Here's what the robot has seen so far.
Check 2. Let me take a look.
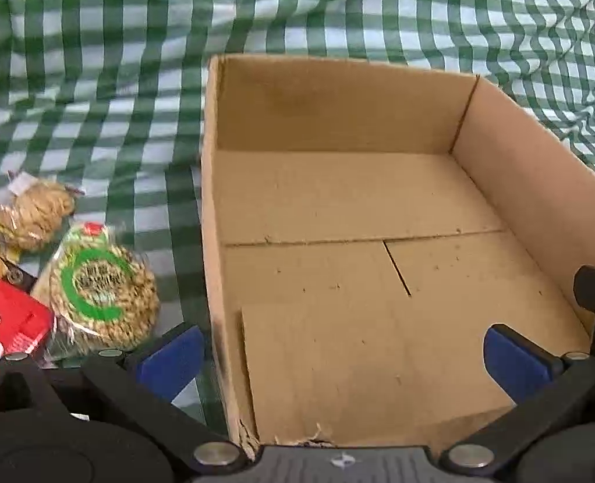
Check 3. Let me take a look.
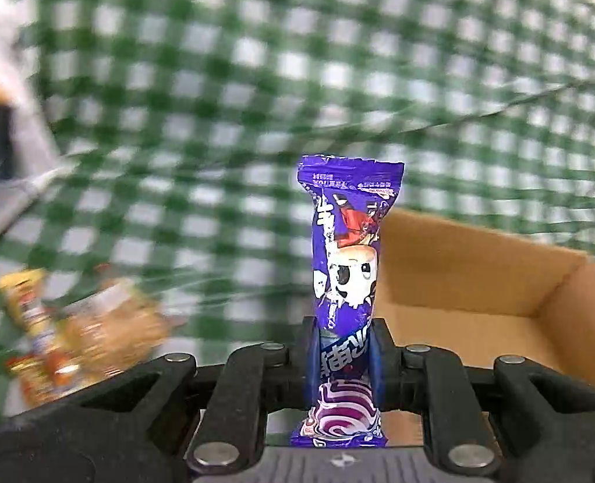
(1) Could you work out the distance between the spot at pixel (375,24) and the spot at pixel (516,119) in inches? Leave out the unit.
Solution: 11.0
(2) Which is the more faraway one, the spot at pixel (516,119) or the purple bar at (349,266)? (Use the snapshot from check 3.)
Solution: spot at pixel (516,119)
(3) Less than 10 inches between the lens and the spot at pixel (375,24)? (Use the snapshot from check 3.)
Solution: no
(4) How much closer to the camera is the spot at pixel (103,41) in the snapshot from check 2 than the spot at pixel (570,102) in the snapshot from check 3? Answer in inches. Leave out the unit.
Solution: 4.3
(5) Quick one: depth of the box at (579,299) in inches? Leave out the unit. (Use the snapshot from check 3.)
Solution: 15.5
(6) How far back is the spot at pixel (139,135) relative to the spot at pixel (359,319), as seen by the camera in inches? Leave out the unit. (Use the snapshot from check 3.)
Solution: 14.6
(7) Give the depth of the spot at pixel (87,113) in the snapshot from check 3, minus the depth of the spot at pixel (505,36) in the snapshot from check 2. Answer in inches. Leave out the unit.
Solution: -5.7
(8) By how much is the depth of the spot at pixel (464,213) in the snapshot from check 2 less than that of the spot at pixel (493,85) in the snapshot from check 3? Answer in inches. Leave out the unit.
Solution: 7.0
